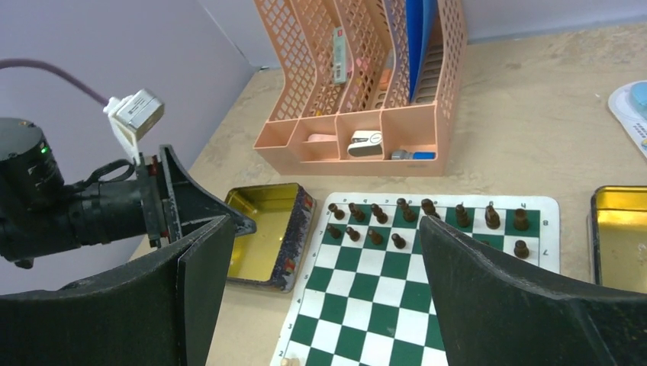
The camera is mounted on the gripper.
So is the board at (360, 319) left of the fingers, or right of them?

Right, no doubt.

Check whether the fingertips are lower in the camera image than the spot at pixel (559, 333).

No.

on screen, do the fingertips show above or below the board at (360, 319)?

The fingertips appear above the board at (360, 319) in the photo.

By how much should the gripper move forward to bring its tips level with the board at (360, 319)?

Looks like 5.4 cm.

